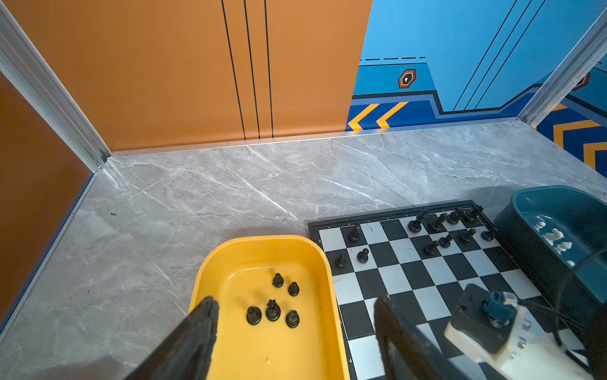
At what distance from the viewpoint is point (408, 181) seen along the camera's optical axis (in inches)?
17.95

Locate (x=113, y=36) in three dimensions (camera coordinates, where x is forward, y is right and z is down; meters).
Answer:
(0.370, -0.318, -0.244)

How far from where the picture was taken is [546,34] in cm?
50.6

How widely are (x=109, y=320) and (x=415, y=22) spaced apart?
0.71 metres

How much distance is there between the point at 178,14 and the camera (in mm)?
365

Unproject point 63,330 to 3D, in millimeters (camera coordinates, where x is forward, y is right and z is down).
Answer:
(273, -298, 173)

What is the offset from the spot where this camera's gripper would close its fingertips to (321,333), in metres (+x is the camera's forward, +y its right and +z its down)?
(0.176, 0.033, 0.123)

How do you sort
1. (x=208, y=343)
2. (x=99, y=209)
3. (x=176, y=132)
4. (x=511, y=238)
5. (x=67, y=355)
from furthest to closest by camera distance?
(x=176, y=132), (x=99, y=209), (x=511, y=238), (x=67, y=355), (x=208, y=343)

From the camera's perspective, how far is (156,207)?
0.40 metres

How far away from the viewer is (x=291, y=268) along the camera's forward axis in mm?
322

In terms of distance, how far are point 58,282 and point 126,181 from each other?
18.7 cm

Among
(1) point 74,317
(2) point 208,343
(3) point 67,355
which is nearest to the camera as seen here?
(2) point 208,343

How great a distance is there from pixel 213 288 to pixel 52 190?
1.247 ft

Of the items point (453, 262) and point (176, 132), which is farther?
point (176, 132)

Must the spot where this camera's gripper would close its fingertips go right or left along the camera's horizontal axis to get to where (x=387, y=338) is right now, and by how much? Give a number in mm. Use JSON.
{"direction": "right", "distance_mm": 36}

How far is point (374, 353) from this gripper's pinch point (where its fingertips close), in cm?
22.3

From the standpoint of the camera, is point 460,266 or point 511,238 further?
point 511,238

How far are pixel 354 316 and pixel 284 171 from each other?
285 mm

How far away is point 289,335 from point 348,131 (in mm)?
456

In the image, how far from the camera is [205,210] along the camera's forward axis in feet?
1.29

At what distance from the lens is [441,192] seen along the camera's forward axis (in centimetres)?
43.9

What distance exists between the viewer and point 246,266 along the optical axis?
31.9 cm

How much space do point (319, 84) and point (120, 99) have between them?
42.4 centimetres

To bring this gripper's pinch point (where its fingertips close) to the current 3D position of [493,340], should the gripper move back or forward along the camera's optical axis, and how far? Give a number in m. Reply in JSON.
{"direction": "forward", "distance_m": 0.058}

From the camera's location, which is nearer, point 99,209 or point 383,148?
point 99,209

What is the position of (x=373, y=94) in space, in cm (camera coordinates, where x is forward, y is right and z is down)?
(53.6, 19.6, -21.7)

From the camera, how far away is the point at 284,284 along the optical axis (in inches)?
12.23
